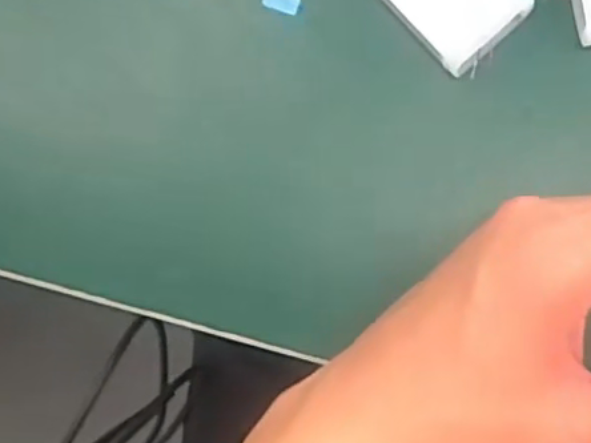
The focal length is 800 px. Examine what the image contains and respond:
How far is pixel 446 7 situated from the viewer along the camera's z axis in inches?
11.61

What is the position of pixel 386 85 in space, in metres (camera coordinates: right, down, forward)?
(0.037, -0.054, 0.315)

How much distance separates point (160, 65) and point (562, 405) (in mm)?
205

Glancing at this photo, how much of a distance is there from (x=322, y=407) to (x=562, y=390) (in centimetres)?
7.9

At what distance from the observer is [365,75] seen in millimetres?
317

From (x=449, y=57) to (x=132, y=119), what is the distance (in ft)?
0.43

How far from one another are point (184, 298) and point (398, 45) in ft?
0.43

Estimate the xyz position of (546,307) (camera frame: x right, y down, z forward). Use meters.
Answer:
(0.075, 0.026, 0.232)

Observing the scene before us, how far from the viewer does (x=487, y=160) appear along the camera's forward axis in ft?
1.01

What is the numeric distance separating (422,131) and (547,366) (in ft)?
0.37

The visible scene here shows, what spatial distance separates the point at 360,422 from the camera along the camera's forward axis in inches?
10.09

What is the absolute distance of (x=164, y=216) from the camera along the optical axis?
1.099 feet

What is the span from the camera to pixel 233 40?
329 millimetres

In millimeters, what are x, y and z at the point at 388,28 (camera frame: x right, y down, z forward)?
(37, -76, 312)

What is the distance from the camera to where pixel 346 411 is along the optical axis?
0.853ft

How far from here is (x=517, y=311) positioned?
0.767 feet

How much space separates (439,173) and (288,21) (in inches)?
3.38

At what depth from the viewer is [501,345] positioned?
0.24m
